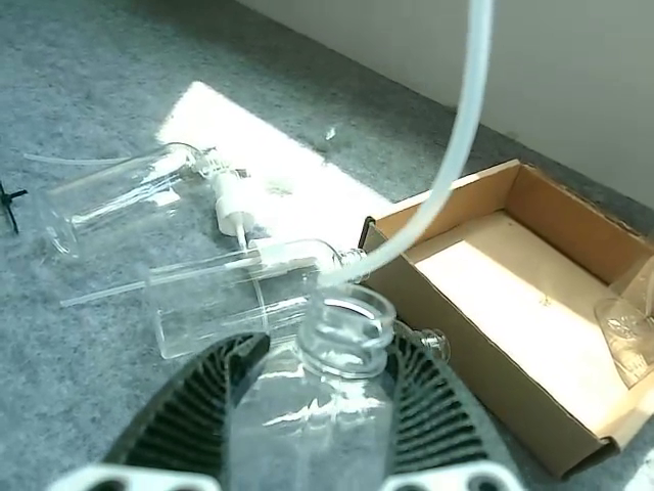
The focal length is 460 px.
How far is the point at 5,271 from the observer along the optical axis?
0.24 meters

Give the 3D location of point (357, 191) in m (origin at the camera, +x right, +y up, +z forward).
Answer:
(0.014, 0.041, 0.346)

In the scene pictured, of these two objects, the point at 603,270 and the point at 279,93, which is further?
the point at 279,93

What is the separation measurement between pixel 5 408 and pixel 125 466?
0.527ft

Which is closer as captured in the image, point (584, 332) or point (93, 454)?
point (93, 454)

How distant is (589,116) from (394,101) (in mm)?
178

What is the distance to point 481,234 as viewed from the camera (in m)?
0.33

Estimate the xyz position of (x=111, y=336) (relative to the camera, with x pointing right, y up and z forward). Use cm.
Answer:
(-10.9, -4.3, 22.3)

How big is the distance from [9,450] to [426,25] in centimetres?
46.7

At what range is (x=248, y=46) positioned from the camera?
1.676 feet

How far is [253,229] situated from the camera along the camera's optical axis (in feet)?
0.97

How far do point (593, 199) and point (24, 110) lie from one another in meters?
0.47

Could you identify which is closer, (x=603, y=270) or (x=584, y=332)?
(x=584, y=332)

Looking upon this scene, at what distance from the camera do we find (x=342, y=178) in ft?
1.17

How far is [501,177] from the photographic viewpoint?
32.6 centimetres

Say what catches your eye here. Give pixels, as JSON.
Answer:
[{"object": "dip tube", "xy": [468, 133]}, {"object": "clear bottle", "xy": [307, 419]}]

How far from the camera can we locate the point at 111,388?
0.671 feet

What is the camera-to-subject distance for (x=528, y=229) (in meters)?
0.35
